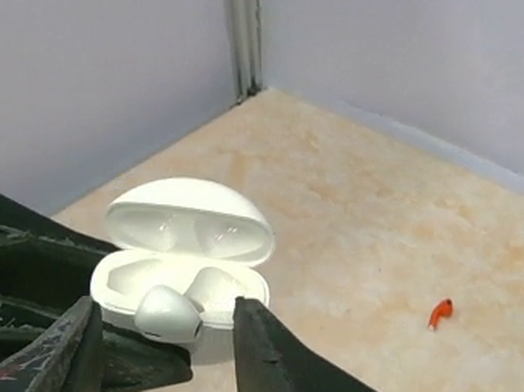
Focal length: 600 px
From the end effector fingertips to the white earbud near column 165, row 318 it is 0.4 cm.
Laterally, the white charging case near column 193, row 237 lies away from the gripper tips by 0.5 cm right.
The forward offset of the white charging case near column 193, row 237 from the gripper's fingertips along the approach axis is 2.1 cm.
